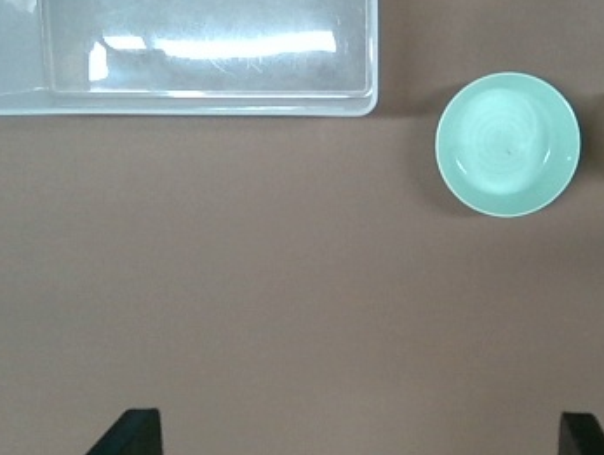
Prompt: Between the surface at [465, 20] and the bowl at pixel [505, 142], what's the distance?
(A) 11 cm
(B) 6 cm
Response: A

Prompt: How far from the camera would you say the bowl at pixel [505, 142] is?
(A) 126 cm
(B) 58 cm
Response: B

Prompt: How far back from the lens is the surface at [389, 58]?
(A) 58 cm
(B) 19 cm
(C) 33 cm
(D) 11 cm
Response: A

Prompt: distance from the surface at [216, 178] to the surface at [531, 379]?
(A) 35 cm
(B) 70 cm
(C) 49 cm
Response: A

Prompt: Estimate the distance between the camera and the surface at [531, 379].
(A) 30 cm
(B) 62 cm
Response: B

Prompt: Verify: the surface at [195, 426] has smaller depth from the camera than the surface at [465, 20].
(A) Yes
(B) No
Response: B

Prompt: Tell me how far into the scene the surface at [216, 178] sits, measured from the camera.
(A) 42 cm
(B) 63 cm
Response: B

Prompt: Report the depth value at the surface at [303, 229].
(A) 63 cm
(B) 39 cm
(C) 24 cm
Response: A

